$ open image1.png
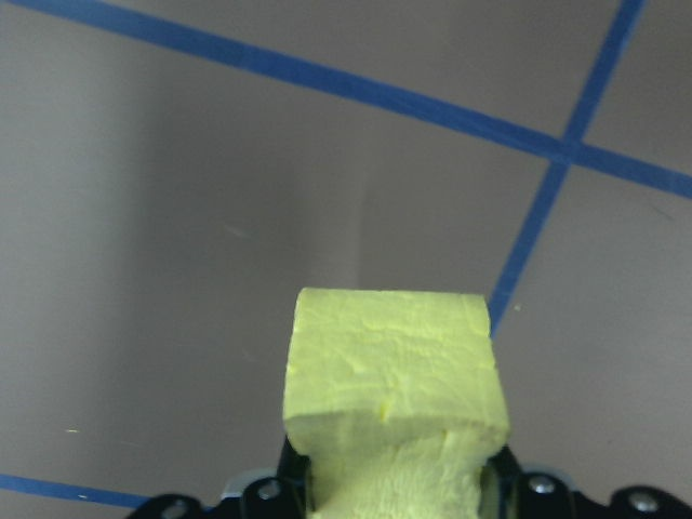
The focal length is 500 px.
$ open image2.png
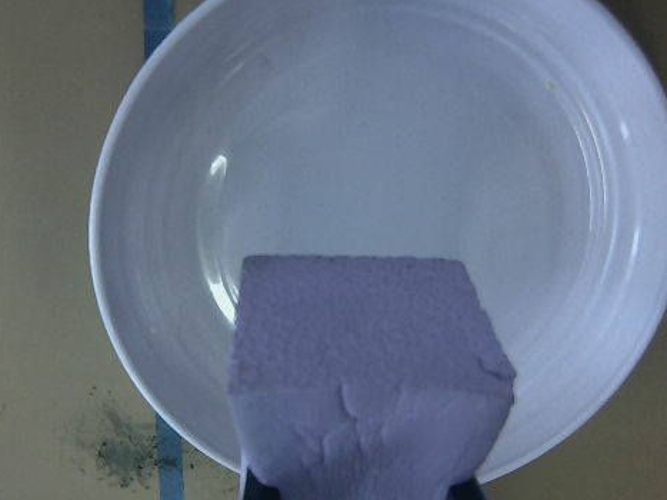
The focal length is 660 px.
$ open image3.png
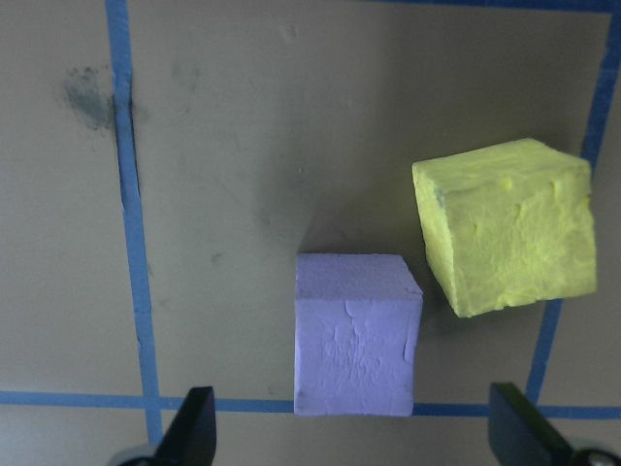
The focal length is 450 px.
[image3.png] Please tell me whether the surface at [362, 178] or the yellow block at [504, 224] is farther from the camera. The farther one is the surface at [362, 178].
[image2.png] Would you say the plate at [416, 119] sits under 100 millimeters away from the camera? nope
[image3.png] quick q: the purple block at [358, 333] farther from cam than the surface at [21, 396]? nope
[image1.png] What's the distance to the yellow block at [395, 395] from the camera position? 135 millimeters or so.
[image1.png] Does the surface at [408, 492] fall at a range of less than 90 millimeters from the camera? nope
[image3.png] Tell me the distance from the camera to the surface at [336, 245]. Maybe 250 millimeters.
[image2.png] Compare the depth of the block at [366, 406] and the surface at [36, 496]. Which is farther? Probably the surface at [36, 496].
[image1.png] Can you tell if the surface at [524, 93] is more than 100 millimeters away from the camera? yep
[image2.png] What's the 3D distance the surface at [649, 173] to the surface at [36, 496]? 270 millimeters or so.
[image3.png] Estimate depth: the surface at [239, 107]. Roughly 225 millimeters from the viewpoint.
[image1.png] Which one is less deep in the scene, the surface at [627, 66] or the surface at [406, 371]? Looks like the surface at [406, 371].
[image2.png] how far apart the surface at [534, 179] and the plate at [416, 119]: My estimate is 49 millimeters.
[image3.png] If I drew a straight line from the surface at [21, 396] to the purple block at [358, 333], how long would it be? Around 226 millimeters.
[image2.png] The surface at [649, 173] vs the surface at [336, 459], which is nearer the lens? That would be the surface at [336, 459].
